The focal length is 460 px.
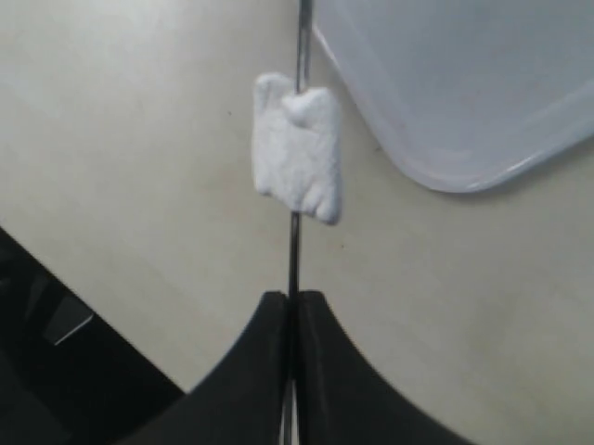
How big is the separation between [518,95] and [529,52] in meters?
0.02

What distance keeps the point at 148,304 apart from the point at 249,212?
0.256 ft

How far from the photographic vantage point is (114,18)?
0.837ft

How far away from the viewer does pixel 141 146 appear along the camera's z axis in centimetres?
25.0

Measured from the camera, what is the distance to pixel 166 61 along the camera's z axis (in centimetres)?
24.4

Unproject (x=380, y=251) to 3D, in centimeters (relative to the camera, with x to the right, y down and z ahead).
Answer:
(3.8, 2.2, 20.8)

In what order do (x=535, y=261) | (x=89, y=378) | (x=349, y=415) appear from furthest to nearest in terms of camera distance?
(x=89, y=378) → (x=535, y=261) → (x=349, y=415)

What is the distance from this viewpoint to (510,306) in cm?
19.1

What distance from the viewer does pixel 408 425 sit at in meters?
0.06

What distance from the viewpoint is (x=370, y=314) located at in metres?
0.21

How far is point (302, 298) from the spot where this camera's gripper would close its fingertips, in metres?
0.01

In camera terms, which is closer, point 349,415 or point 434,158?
point 349,415

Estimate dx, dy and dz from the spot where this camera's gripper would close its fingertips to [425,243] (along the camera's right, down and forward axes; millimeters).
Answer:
(58, -14, 81)

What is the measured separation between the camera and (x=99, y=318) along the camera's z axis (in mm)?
261

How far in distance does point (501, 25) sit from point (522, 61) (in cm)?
1.7

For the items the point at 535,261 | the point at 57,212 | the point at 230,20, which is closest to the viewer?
the point at 535,261

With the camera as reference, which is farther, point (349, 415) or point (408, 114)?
point (408, 114)

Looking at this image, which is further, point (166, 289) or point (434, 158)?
point (166, 289)

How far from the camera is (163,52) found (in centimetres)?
24.5

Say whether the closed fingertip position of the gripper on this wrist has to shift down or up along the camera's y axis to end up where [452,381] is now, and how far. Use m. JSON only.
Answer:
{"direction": "down", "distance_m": 0.045}

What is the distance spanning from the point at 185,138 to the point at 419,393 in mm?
167

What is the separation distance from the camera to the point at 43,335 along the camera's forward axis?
0.41 m

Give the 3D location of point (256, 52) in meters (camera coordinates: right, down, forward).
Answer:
(-0.019, -0.074, 0.227)

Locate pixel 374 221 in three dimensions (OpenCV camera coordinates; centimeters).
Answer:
(3.6, 0.9, 20.8)

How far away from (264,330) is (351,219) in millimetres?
124

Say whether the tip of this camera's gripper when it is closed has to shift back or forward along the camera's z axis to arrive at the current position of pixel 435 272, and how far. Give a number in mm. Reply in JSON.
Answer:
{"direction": "forward", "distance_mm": 80}

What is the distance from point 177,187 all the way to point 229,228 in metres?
0.04
